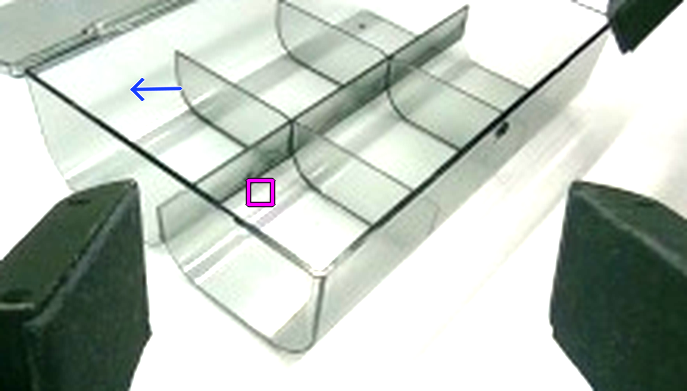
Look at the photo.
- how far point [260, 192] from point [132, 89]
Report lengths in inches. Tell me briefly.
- Somewhere around 2.5 inches.
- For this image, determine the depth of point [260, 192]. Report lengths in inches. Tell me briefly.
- 9.6 inches, roughly.
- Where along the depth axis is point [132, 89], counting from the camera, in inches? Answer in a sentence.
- Its depth is about 10.0 inches.
